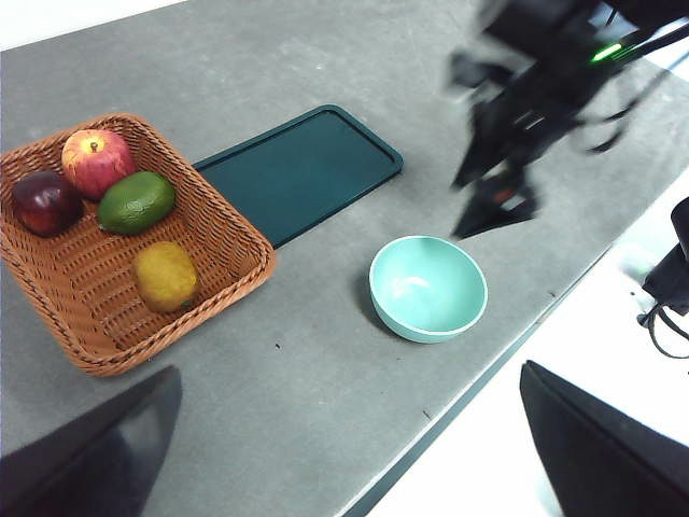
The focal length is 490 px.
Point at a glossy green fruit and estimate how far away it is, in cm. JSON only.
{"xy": [136, 200], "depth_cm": 50.2}
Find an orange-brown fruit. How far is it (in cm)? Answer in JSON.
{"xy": [167, 276], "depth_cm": 45.7}
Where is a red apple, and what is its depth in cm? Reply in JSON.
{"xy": [95, 161], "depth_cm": 50.5}
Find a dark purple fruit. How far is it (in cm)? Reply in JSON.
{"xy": [43, 204], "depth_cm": 48.4}
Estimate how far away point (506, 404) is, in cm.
48.2
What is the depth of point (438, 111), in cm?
75.4
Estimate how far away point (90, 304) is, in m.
0.480
